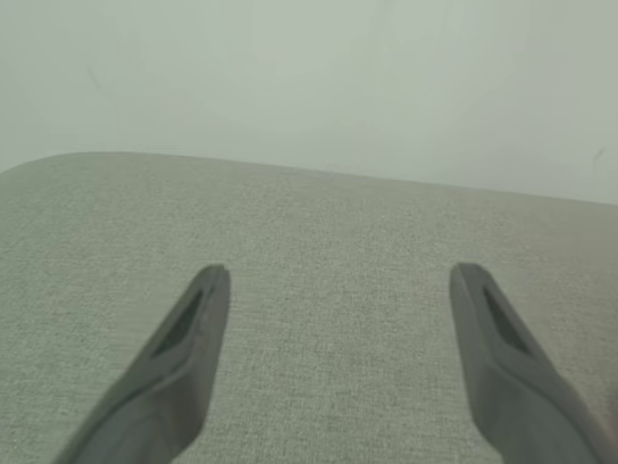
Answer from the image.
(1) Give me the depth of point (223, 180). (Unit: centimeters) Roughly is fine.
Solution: 46
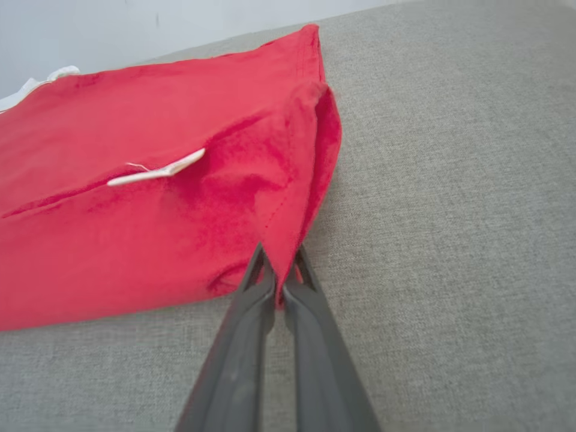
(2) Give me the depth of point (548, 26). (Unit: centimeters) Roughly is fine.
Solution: 24
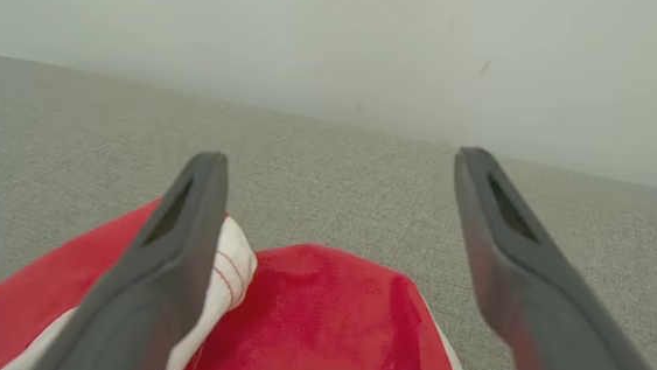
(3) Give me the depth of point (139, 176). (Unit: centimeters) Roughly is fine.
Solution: 36
